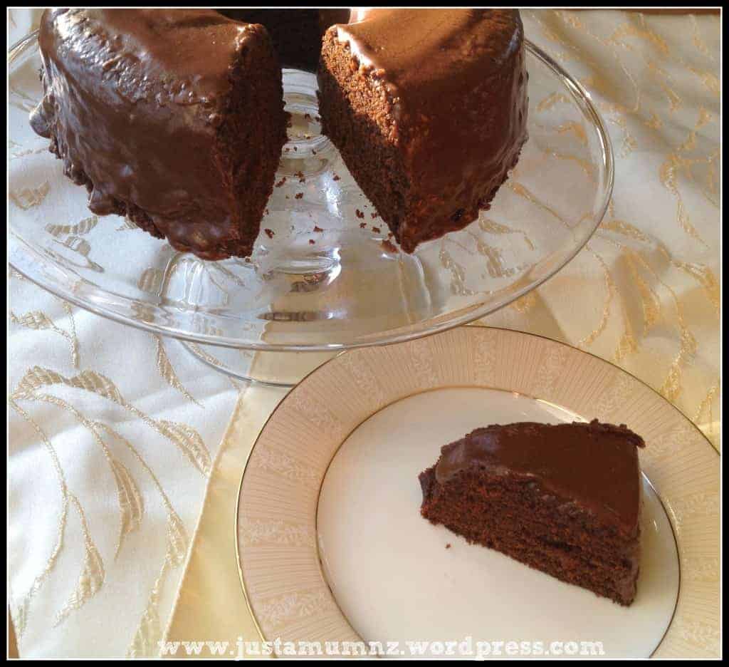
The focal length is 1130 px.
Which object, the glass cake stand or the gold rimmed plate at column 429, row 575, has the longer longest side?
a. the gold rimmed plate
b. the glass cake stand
b. the glass cake stand
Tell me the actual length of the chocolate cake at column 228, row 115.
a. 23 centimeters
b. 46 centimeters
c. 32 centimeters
a. 23 centimeters
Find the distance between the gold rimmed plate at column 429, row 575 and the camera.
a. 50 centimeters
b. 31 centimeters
a. 50 centimeters
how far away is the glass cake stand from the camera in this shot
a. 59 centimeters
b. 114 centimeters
a. 59 centimeters
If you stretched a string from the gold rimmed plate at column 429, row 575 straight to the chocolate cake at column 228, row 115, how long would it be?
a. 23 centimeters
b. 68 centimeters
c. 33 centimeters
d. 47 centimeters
a. 23 centimeters
